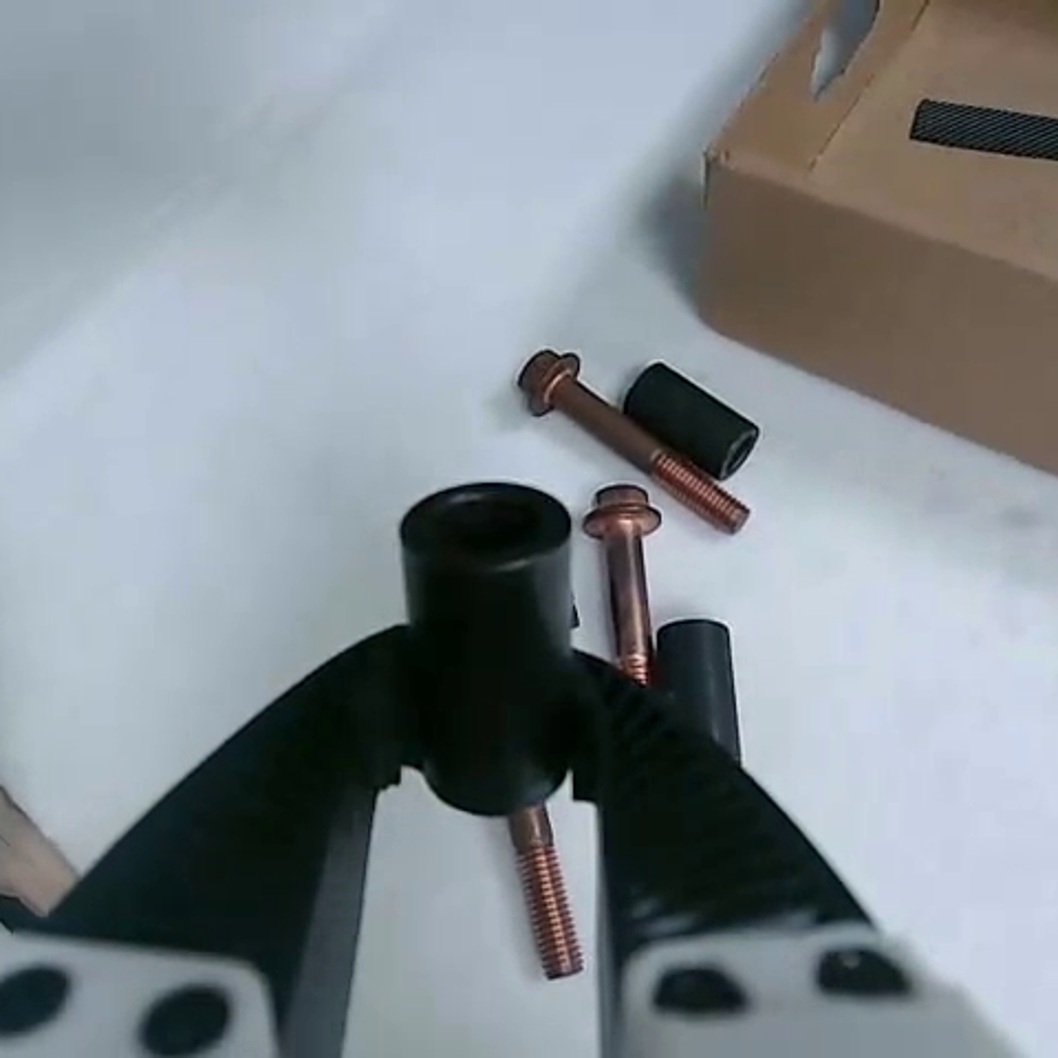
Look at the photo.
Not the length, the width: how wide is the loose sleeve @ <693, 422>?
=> 0.018 meters
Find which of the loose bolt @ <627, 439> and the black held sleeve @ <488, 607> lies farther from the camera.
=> the loose bolt
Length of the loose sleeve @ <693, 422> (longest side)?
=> 0.038 meters
